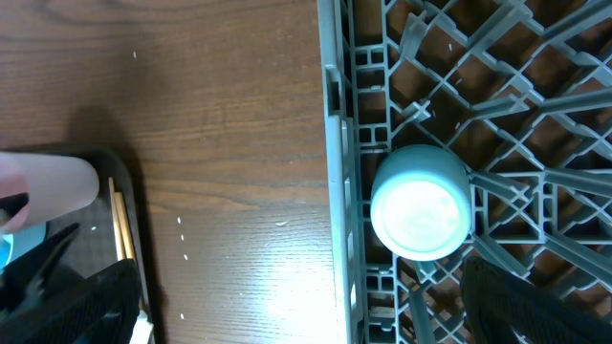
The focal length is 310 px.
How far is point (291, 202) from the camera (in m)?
0.310
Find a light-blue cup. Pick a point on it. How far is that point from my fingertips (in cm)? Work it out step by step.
Where the fingertips would meet: pixel (302, 284), depth ~ 9.5 cm
Light-blue cup: pixel (422, 194), depth ~ 17.9 cm
Ahead = object depth - fingertip depth = 17.9 - 9.5 = 8.4 cm
Right of the fingertips ~ 6.9 cm
Down from the fingertips ~ -2.1 cm
Total distance = sqrt(ahead**2 + right**2 + down**2) = sqrt(8.4**2 + 6.9**2 + (-2.1)**2) = 11.1 cm
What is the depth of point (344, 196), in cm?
19.8
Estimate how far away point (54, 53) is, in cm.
35.8
